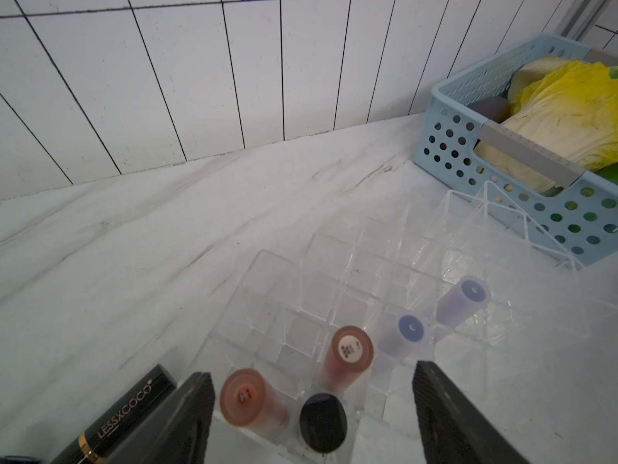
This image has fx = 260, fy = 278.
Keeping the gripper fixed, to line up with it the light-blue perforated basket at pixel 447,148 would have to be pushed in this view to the left.
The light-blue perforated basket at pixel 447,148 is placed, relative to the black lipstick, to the right in this shot.
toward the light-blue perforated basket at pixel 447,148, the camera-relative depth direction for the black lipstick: farther
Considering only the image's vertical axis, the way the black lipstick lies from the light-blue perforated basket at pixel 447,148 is down.
